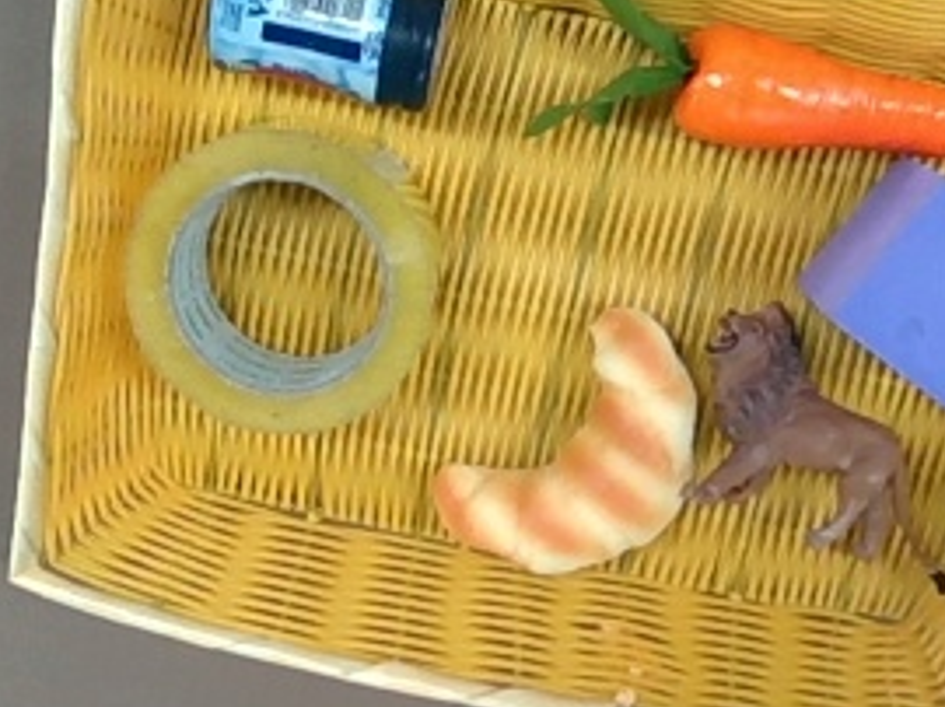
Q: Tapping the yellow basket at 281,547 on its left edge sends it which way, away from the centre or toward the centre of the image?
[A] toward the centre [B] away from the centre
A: [A]
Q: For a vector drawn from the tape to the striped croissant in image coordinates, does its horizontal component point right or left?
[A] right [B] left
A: [A]
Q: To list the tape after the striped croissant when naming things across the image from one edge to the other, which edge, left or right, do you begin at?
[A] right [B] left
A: [A]
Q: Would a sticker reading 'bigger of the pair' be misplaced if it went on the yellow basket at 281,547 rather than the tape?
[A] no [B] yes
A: [A]
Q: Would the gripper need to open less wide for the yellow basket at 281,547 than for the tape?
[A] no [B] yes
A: [A]
